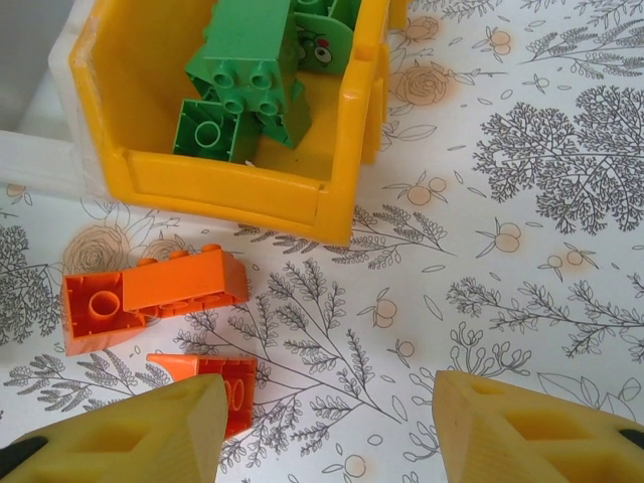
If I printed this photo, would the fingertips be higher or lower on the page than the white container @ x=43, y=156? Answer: Lower.
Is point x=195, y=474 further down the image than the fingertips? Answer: Yes.
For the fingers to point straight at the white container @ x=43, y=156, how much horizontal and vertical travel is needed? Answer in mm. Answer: 137 mm to the left, 29 mm up.
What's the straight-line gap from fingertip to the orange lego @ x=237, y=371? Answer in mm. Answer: 90 mm.
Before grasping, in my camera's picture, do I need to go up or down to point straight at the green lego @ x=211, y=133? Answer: Up.
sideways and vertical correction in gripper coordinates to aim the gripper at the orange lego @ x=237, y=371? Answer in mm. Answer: 39 mm to the left, 52 mm down.
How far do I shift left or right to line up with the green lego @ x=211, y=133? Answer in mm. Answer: 57 mm to the left.
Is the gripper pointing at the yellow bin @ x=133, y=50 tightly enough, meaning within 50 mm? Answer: No.
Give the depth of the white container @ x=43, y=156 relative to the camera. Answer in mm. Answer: 189 mm.
